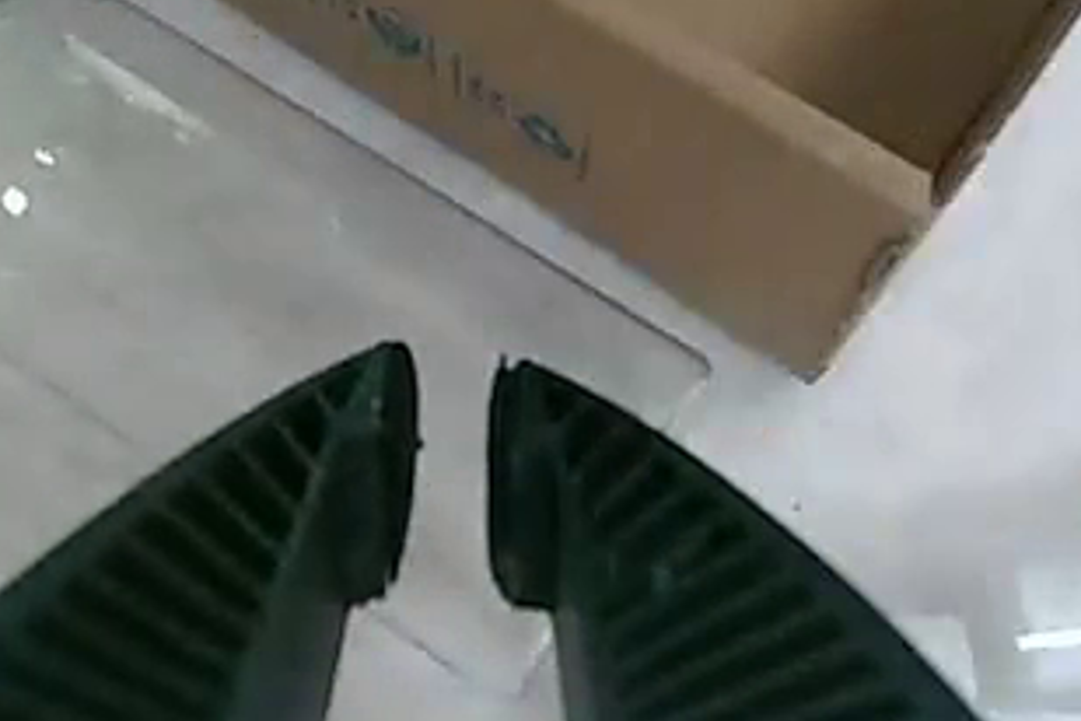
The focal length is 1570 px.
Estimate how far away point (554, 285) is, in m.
0.21
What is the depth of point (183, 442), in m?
0.20
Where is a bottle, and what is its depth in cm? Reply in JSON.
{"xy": [152, 236], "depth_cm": 21.4}
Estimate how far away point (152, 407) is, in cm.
20.4
